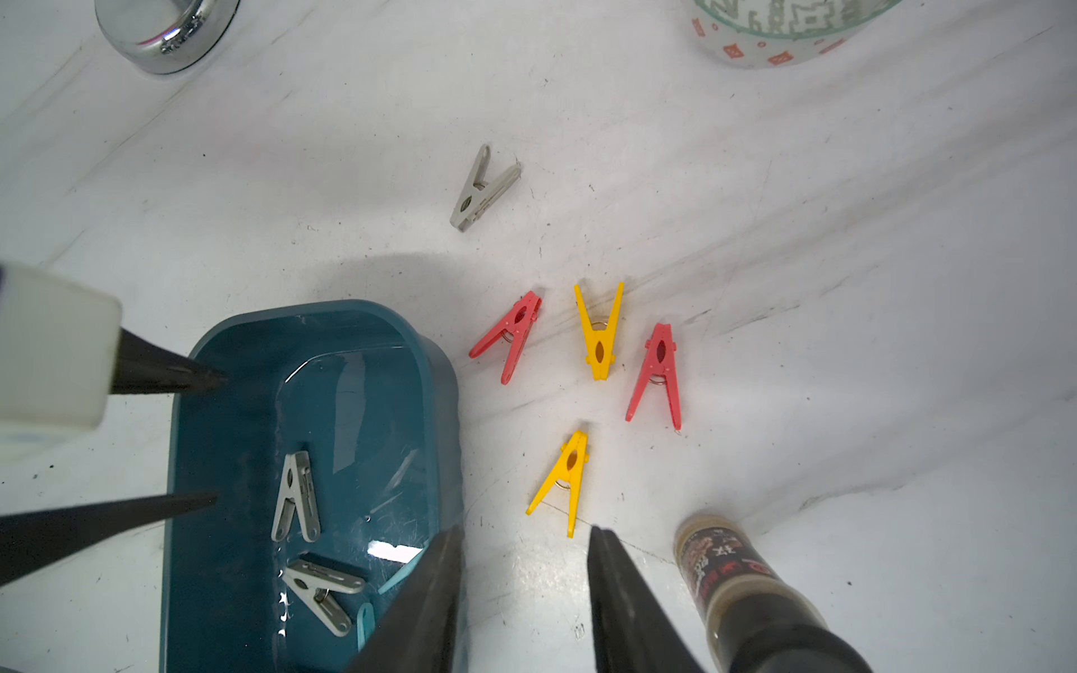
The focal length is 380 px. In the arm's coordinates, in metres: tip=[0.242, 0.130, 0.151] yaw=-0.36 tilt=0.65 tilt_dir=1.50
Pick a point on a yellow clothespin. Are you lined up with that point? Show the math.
Yellow clothespin: at (566, 470)
Going straight down, the gripper lands at: (575, 467)
Offset right in the image ≈ -0.005 m
Offset up in the image ≈ -0.002 m
Image right, in the arm's axes = (cos(yaw), sin(yaw)) = (cos(-0.36), sin(-0.36)) = (0.936, -0.352)
Image up, in the arm's axes = (-sin(yaw), cos(yaw)) = (0.352, 0.936)
Move = offset right × image right + offset up × image up = -0.005 × (0.936, -0.352) + (-0.002) × (0.352, 0.936) = (-0.005, 0.000) m
Goal = tip + move = (0.242, 0.130) + (-0.005, 0.000) = (0.237, 0.130) m
Distance to move = √((-0.005)² + 0.000²) = 0.005 m
Lined up (within 0.02 m)? 0.005 < 0.02, so yes
